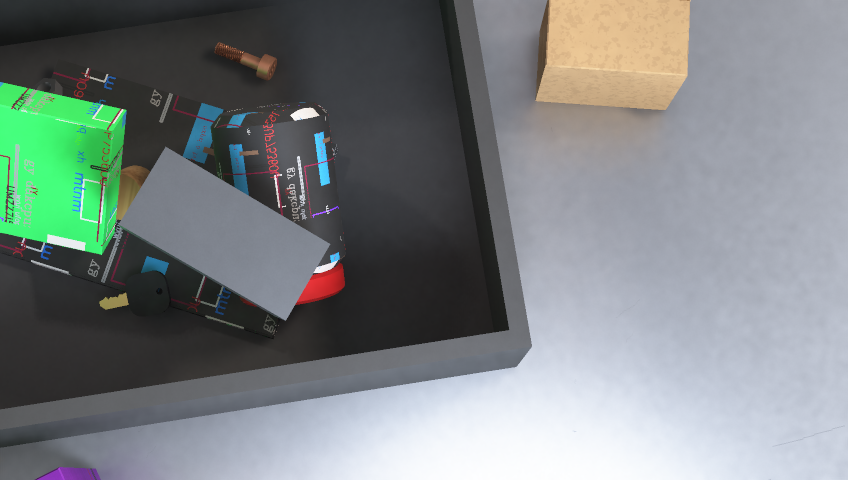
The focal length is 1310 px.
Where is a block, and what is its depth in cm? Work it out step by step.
Location: (224, 234)
Edge pixels: (142, 186), (307, 282)
Size in pixels = sqrt((307 - 142)^2 + (282 - 186)^2) = 191 px
Real size ≈ 9.6 cm
Depth = focal length * real size / size in pixels = 1310 * 9.6 / 191 = 65.8 cm
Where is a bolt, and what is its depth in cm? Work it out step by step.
Location: (249, 60)
Edge pixels: (216, 47), (274, 70)
Size in pixels = sqrt((274 - 216)^2 + (70 - 47)^2) = 62 px
Real size ≈ 4.0 cm
Depth = focal length * real size / size in pixels = 1310 * 4.0 / 62 = 84.5 cm
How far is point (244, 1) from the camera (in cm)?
81.9
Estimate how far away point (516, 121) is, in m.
0.822
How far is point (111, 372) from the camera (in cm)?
79.1
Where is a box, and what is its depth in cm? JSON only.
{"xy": [613, 52], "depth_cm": 75.5}
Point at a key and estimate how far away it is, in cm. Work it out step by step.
Location: (142, 294)
Edge pixels: (100, 304), (168, 289)
Size in pixels = sqrt((168 - 100)^2 + (304 - 289)^2) = 70 px
Real size ≈ 4.3 cm
Depth = focal length * real size / size in pixels = 1310 * 4.3 / 70 = 80.5 cm
